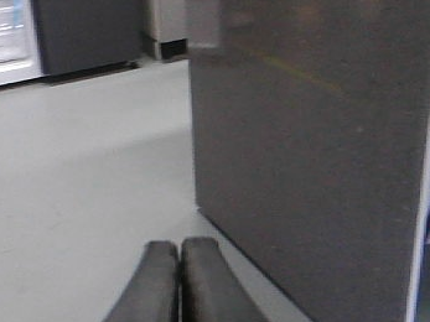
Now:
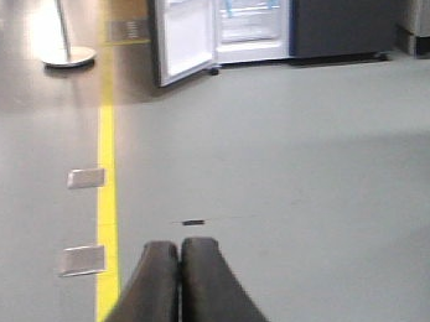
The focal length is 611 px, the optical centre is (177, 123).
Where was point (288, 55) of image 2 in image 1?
[41, 73]
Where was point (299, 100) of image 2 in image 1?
[54, 119]
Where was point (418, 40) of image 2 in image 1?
[161, 45]
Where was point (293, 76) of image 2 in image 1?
[48, 94]
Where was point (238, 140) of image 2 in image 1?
out of view
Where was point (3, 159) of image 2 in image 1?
out of view
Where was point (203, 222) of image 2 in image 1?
out of view
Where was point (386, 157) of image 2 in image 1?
[139, 163]
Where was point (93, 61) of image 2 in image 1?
out of view
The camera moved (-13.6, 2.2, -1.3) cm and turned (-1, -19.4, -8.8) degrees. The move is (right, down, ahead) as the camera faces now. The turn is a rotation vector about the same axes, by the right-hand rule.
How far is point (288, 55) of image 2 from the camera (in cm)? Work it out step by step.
Match in image 1: (41, 73)
Lens distortion: small
With the camera's turn undone = (41, 73) rotated by (1, 19.4, 8.8) degrees = (260, 59)
Shift in x = 260 - 288 = -28 px
Pixels from centre = 260 - 177 = 83 px
Depth = (focal length * move right - pixels from centre * move ahead) / shift = (611 * (-13.6) - 83 * (-1.3)) / (-28) = (-8309.6 - (-107.9)) / (-28) = -8201.7 / (-28) = 292.9 cm
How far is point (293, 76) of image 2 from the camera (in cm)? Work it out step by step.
Match in image 1: (48, 94)
Lens distortion: small
With the camera's turn undone = (48, 94) rotated by (1, 19.4, 8.8) degrees = (263, 80)
Shift in x = 263 - 293 = -30 px
Pixels from centre = 263 - 177 = 86 px
Depth = (focal length * move right - pixels from centre * move ahead) / shift = (611 * (-13.6) - 86 * (-1.3)) / (-30) = (-8309.6 - (-111.8)) / (-30) = -8197.8 / (-30) = 273.3 cm
